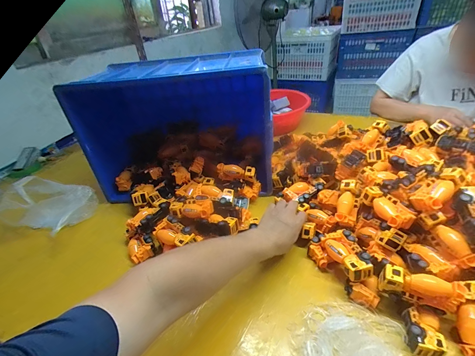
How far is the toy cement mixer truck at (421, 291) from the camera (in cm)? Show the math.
Endpoints: (378, 278), (474, 300)
Actual size ≈ 15.8 cm
Size in the image = √((474 - 378)² + (300 - 278)²) = 98 px
Focal length ≈ 250 px
Depth = focal length × actual size / size in the image = 250 × 15.8 / 98 = 40.3 cm
